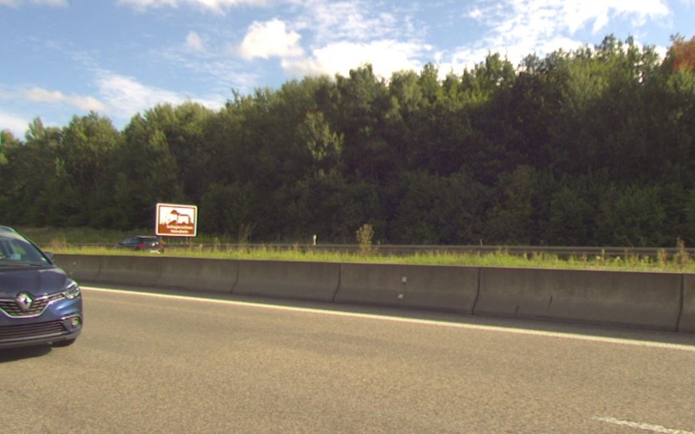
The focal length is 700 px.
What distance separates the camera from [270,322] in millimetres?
11964

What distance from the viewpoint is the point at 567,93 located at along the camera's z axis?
186ft

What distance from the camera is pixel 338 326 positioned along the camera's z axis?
1107 centimetres

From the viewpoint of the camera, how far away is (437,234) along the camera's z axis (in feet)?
168

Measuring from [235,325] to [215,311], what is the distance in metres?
2.22

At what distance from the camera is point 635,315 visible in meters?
9.92

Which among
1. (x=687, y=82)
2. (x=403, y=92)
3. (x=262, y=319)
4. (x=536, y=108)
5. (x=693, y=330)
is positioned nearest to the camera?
(x=693, y=330)

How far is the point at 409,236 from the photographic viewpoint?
173 feet

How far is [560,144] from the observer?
52.5 metres

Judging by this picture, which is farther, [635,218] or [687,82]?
[687,82]

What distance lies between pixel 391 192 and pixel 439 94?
10724 mm

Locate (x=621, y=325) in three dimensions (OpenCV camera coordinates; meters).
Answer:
(4.03, 1.55, 10.00)

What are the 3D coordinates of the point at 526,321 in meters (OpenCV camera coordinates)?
(2.89, 1.63, 11.02)

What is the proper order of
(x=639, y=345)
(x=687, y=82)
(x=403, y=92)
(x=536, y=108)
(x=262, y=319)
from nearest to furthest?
(x=639, y=345) → (x=262, y=319) → (x=687, y=82) → (x=536, y=108) → (x=403, y=92)

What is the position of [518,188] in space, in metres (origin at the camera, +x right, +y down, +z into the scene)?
(12.69, -2.01, 50.78)

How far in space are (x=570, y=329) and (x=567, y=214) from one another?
36.2m

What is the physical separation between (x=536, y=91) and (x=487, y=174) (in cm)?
842

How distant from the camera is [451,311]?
12.2 m

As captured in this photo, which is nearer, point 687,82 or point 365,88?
point 687,82

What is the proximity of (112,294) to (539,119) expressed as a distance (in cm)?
4348

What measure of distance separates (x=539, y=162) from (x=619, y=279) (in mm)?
48010

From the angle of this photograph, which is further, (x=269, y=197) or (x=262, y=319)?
(x=269, y=197)

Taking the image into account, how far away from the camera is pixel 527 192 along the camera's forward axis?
50017 mm
